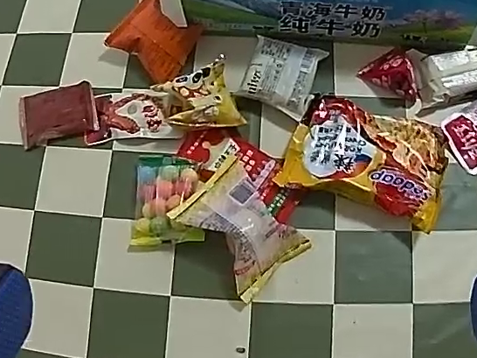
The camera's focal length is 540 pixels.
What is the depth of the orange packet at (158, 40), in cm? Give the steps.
Physical size ≈ 9.4 cm
Edges: (128, 13), (185, 65)
Apparent size = √((185 − 128)² + (65 − 13)²) = 77 px
Distance from the camera = focal length × physical size / apparent size = 540 × 9.4 / 77 = 65.9 cm
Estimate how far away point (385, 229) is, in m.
0.547
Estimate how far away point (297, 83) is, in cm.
59.7
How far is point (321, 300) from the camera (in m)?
0.518
